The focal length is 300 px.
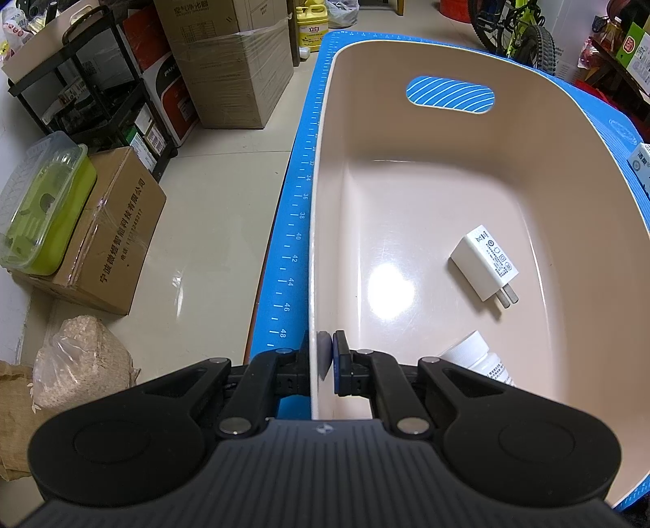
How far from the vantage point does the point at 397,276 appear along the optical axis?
0.750 ft

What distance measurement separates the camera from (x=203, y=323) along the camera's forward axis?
685 mm

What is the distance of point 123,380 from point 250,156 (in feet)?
2.44

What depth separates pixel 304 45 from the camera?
1.13 metres

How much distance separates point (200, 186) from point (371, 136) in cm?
75.1

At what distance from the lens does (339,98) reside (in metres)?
0.19

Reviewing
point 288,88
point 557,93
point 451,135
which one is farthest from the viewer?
point 288,88

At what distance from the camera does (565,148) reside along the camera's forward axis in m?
0.18

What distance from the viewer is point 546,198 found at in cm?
21.7

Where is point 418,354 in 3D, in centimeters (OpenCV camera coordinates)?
(6.5, 6.5, 20.3)

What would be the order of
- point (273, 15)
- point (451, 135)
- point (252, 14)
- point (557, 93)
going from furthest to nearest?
point (273, 15)
point (252, 14)
point (451, 135)
point (557, 93)

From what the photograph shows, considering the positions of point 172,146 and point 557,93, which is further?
point 172,146

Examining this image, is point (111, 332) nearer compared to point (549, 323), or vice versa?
point (549, 323)

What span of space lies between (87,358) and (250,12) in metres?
0.96

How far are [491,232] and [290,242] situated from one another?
0.18m

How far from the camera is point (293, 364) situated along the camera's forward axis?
0.325ft

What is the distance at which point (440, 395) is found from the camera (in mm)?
71

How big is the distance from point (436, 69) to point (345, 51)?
0.08m

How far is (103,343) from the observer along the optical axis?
1.795ft

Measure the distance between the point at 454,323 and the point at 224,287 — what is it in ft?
2.03

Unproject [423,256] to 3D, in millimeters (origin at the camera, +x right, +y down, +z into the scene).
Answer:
(78, -6, 236)

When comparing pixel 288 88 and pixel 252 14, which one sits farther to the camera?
pixel 288 88

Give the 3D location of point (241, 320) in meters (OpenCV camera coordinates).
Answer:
(-0.202, 0.134, 0.689)
